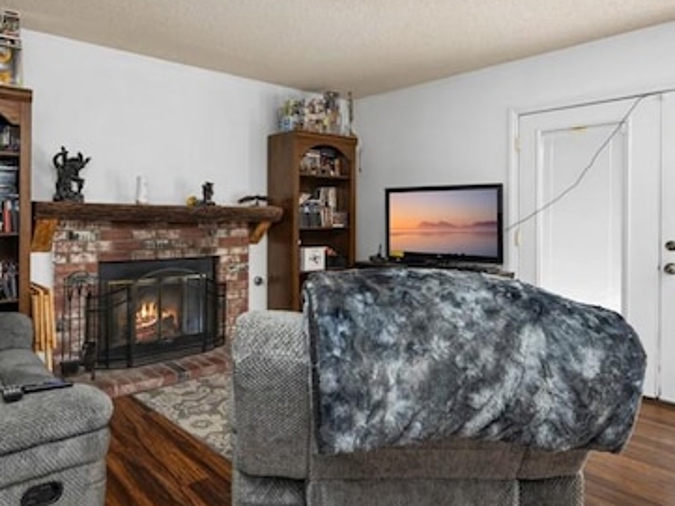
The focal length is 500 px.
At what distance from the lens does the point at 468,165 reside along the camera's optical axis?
13.6 feet

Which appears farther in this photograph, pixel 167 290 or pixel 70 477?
pixel 167 290

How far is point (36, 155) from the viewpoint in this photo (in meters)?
3.06

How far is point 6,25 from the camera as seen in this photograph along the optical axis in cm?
259

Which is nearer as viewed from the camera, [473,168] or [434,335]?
[434,335]

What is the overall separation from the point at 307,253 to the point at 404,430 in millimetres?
3251

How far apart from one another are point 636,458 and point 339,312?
2.14 meters

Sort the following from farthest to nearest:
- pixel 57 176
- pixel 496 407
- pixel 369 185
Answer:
1. pixel 369 185
2. pixel 57 176
3. pixel 496 407

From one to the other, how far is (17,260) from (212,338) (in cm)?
162

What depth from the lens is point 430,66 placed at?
12.9 feet

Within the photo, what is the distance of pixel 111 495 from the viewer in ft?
6.51

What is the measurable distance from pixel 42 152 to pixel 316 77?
225cm

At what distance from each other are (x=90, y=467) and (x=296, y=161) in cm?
310

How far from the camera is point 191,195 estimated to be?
3868 millimetres

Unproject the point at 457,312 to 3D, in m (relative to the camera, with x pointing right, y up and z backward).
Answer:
(0.28, -0.14, -1.25)

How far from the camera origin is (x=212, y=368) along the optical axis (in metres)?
3.51

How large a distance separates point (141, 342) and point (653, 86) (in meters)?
3.80

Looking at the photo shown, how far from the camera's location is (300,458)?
1313 mm

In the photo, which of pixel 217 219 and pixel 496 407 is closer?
pixel 496 407

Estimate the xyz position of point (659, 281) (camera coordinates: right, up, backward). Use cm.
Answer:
(198, -16, -334)

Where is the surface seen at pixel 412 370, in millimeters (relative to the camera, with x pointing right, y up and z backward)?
(163, -266, -1183)

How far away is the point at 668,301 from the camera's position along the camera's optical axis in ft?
10.9

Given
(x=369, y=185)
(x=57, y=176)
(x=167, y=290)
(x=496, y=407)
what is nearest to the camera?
(x=496, y=407)
